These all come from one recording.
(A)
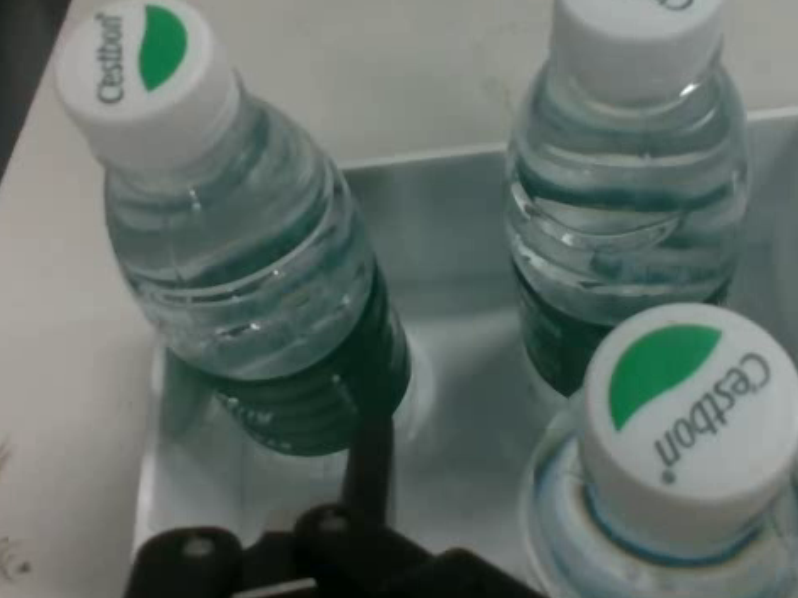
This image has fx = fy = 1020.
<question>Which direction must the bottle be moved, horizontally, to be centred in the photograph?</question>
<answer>Left</answer>
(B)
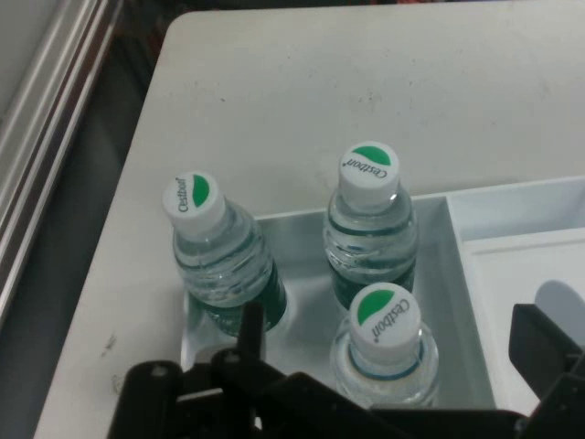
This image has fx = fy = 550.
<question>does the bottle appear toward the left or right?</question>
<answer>Right</answer>
